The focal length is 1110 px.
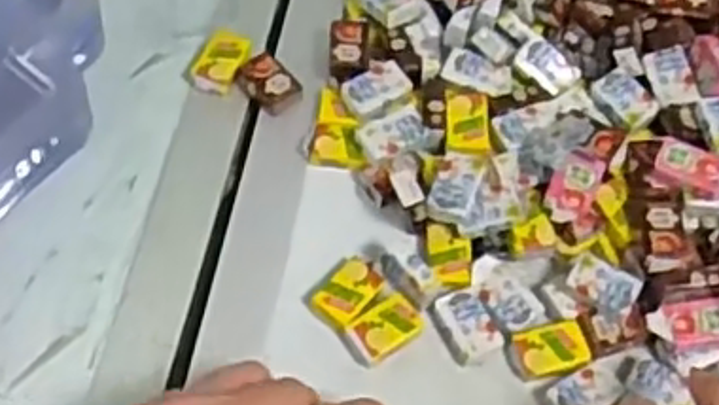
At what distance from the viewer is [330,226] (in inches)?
17.07

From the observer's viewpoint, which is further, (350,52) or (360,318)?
(350,52)

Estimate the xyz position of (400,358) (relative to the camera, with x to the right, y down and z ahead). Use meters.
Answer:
(0.015, 0.057, 0.407)

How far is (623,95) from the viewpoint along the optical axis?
0.45 metres

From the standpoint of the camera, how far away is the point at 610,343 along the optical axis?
0.41 meters

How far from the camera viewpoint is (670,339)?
0.40 meters

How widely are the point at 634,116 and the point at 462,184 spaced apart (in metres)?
0.08

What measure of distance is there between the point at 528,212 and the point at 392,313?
2.55 inches

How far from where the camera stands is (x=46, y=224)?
0.43m

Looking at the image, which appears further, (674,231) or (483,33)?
(483,33)

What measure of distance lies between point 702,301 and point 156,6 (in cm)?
26.2

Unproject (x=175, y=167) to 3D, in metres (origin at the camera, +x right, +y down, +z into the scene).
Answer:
(-0.074, -0.014, 0.447)

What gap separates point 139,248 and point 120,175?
0.115 ft

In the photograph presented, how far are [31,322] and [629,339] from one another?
21.9cm

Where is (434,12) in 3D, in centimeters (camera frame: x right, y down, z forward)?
(3.2, -8.0, 46.5)

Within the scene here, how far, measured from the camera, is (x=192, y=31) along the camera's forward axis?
482mm

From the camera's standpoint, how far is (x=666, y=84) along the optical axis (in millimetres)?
447

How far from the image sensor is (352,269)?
417 millimetres

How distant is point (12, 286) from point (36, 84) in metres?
0.08

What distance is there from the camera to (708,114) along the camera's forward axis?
0.43 metres
